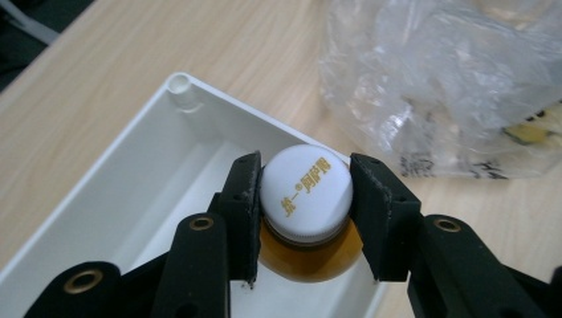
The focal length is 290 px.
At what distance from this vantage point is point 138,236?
0.254 metres

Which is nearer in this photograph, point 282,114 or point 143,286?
point 143,286

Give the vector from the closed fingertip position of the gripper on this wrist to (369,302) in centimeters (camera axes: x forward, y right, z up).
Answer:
(8.8, 5.2, -9.4)

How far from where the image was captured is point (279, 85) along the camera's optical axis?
11.96 inches

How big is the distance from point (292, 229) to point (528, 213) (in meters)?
0.258

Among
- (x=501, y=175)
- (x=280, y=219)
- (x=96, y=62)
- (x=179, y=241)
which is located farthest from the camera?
(x=96, y=62)

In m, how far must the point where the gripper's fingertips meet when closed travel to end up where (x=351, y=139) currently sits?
0.157

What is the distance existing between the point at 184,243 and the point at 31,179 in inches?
12.57

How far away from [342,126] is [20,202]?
1.041 feet

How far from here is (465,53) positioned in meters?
0.203

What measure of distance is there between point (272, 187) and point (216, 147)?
0.199m

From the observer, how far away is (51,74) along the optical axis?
33.1 centimetres

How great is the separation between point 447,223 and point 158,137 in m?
0.215

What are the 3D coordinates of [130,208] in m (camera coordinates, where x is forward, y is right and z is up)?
(0.240, -0.126, -0.042)

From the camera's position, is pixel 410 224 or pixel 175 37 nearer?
pixel 410 224

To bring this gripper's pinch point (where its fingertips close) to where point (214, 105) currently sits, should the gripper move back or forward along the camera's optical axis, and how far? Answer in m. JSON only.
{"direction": "forward", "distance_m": 0.112}

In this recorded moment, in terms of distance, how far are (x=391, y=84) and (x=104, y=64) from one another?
315mm

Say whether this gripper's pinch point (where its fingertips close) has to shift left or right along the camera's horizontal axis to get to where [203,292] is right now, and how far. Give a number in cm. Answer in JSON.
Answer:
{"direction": "left", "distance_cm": 2.3}

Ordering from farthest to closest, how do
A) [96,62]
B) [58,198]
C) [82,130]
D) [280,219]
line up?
[96,62] → [82,130] → [58,198] → [280,219]

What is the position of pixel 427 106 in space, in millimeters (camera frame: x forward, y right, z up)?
(234, 120, 43)

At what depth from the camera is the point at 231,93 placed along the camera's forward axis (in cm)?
30.4

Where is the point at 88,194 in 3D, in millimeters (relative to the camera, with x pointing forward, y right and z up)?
(197, -133, -24)

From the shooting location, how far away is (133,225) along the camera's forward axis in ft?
0.828

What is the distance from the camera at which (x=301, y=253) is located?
0.097 m

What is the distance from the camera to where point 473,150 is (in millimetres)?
238

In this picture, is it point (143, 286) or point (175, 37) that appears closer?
point (143, 286)

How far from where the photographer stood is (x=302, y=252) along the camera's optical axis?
0.097 metres
